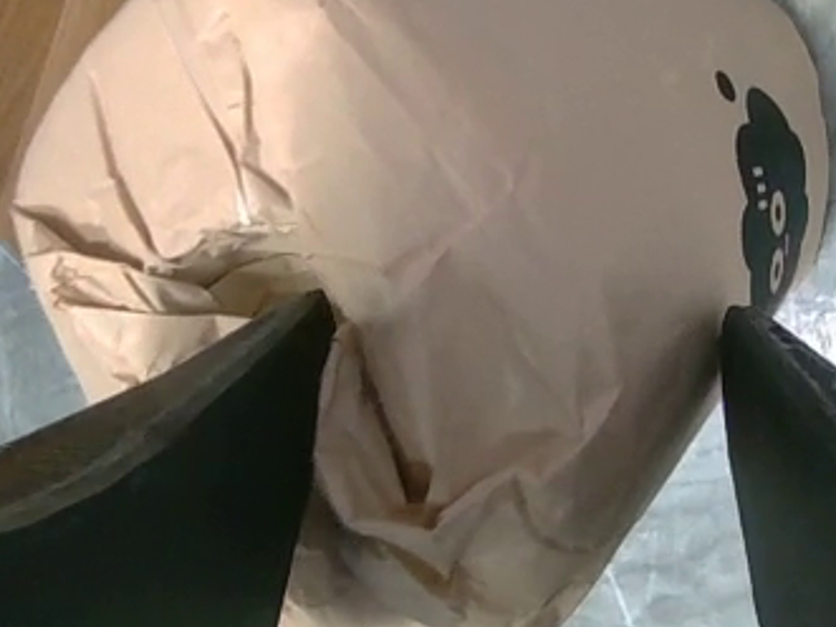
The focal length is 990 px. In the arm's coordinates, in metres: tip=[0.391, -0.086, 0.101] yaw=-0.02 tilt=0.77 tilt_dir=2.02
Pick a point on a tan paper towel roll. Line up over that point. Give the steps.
Tan paper towel roll: at (488, 178)
Going straight down, the gripper lands at: (523, 323)
Offset right in the picture ≈ 0.006 m (measured in the arm's xy plane; from this camera angle, the point appears left of the landing spot)
Offset up in the picture ≈ 0.026 m
Picture right, in the arm's axes = (cos(yaw), sin(yaw)) = (cos(-0.02), sin(-0.02)) = (1.000, -0.020)
Picture up, in the arm's axes = (-sin(yaw), cos(yaw)) = (0.020, 1.000)
Move = offset right × picture right + offset up × picture up = 0.006 × (1.000, -0.020) + 0.026 × (0.020, 1.000) = (0.007, 0.026) m
Goal = tip + move = (0.391, -0.086) + (0.007, 0.026) = (0.398, -0.060) m
Length of the move = √(0.007² + 0.026²) = 0.027 m
Lined up before moving (within 0.02 m)? 0.027 ≥ 0.02, so no
